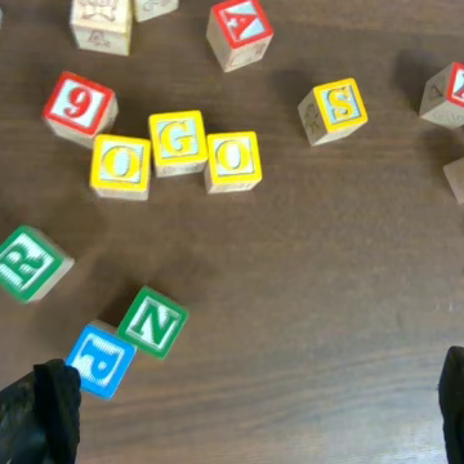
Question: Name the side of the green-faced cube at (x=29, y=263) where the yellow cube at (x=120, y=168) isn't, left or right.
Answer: Left

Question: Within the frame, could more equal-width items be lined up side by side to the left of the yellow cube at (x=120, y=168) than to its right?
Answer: No

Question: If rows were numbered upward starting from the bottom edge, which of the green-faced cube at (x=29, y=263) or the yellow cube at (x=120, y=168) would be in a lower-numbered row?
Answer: The green-faced cube

